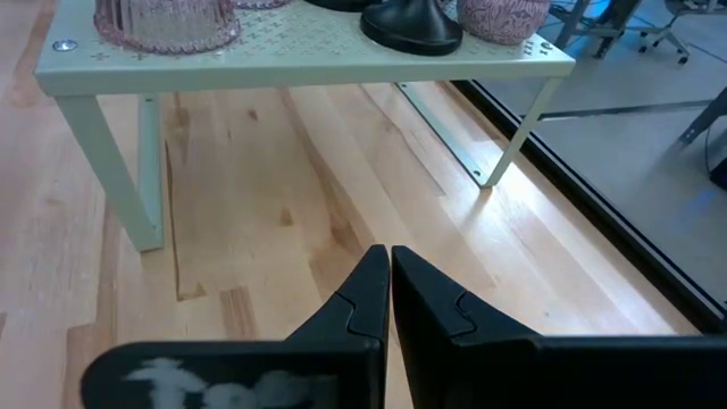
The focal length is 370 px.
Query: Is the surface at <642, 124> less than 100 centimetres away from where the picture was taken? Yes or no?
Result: No
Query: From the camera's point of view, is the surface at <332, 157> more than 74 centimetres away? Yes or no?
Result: No
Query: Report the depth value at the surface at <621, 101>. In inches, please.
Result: ~102.0 inches
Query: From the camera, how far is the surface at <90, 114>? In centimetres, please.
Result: ~16.8 centimetres
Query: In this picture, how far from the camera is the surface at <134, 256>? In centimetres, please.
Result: ~25.0 centimetres
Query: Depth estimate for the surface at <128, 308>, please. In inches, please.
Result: ~8.8 inches
